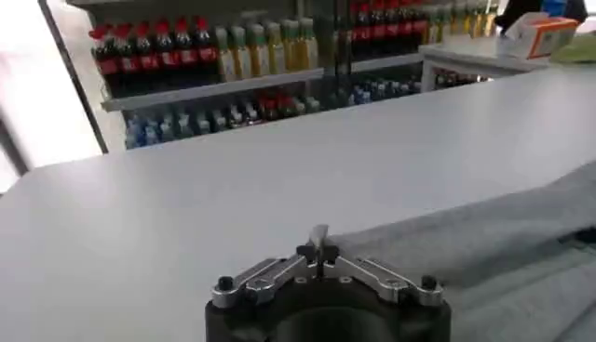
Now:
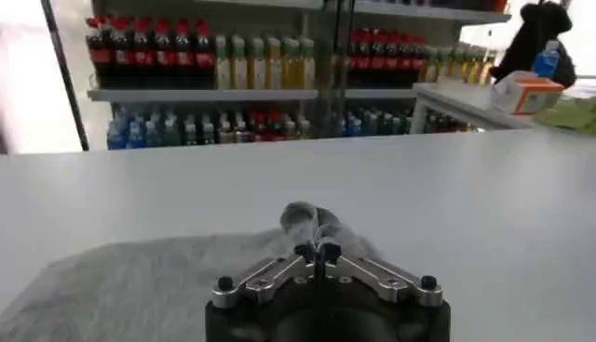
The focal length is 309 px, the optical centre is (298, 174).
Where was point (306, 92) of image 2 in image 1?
[312, 71]
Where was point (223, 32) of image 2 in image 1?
[222, 23]
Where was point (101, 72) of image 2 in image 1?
[110, 83]
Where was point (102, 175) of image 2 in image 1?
[147, 168]
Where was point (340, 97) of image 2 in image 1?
[346, 71]
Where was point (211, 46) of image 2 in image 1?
[213, 39]
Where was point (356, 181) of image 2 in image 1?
[388, 140]
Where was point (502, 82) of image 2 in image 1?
[512, 28]
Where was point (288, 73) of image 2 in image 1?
[291, 56]
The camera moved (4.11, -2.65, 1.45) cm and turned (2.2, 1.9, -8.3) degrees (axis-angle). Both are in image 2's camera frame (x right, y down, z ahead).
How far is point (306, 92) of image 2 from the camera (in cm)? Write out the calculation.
In image 1: (312, 71)
Lens distortion: small
Without the rotation = (312, 71) rotated by (-2.2, -1.9, 8.3) degrees = (315, 86)
Shift in x = 315 − 306 = 9 px, too small to triangulate
Depth ≈ 132.6 cm
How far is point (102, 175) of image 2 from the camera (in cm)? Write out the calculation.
In image 1: (147, 168)
Lens distortion: small
Without the rotation = (147, 168) rotated by (-2.2, -1.9, 8.3) degrees = (136, 157)
Shift in x = 136 − 102 = 34 px
Pixels from centre = 136 − 298 = -162 px
Depth = (focal length × move right − pixels from centre × move ahead) ÷ shift = (309 × 4.11 − (-162) × 1.45) ÷ 34 = (1269.99 − (-234.9)) ÷ 34 = 1504.89 ÷ 34 = 44.3 cm
